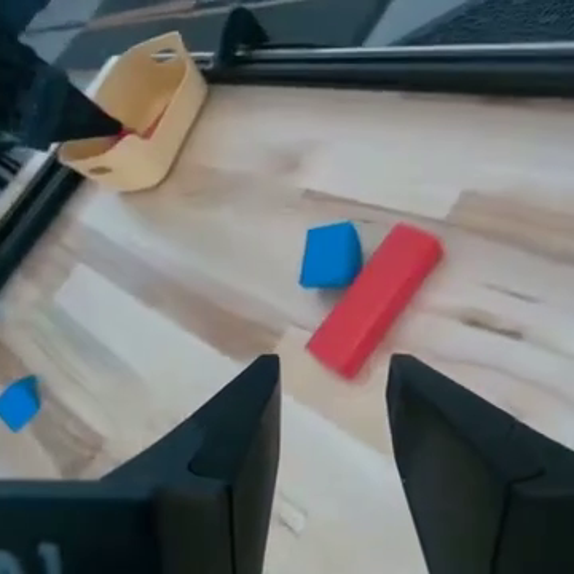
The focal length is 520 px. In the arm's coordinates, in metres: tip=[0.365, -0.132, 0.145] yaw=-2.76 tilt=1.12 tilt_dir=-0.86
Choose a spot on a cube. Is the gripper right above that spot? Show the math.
Cube: at (332, 257)
Spot straight below the gripper: (515, 527)
Error right in the image ≈ -0.059 m
Error up in the image ≈ 0.150 m
Image right, in the arm's axes = (cos(yaw), sin(yaw)) = (cos(-2.76), sin(-2.76)) = (-0.928, -0.372)
Image up, in the arm's axes = (-sin(yaw), cos(yaw)) = (0.372, -0.928)
Move = error right × image right + error up × image up = -0.059 × (-0.928, -0.372) + 0.150 × (0.372, -0.928) = (0.111, -0.117) m
New position = tip + move = (0.365, -0.132) + (0.111, -0.117) = (0.476, -0.249) m
Length of the move = √(0.111² + (-0.117)²) = 0.161 m
Lined up (within 0.02 m)? 0.161 ≥ 0.02, so no
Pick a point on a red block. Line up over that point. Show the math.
Red block: at (342, 343)
Spot straight below the gripper: (515, 527)
Error right in the image ≈ -0.061 m
Error up in the image ≈ 0.097 m
Image right, in the arm's axes = (cos(yaw), sin(yaw)) = (cos(-2.76), sin(-2.76)) = (-0.928, -0.372)
Image up, in the arm's axes = (-sin(yaw), cos(yaw)) = (0.372, -0.928)
Move = error right × image right + error up × image up = -0.061 × (-0.928, -0.372) + 0.097 × (0.372, -0.928) = (0.093, -0.067) m
New position = tip + move = (0.365, -0.132) + (0.093, -0.067) = (0.458, -0.199) m
Length of the move = √(0.093² + (-0.067)²) = 0.115 m
Lined up to begin with (within 0.02 m)? 0.115 ≥ 0.02, so no
